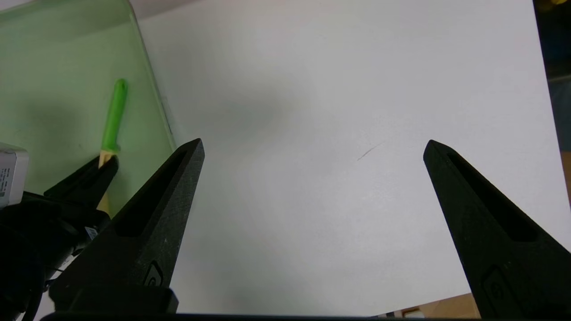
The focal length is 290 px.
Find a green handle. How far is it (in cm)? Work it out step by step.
Position in the image: (119, 92)
Opposite edges: (109, 151), (120, 78)
Apparent size = √((120 - 109)² + (151 - 78)²) = 74 px
Actual size ≈ 8.1 cm
Distance = focal length × actual size / apparent size = 290 × 8.1 / 74 = 31.7 cm
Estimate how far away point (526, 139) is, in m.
0.312
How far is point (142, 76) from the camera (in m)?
0.316
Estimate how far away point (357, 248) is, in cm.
32.9
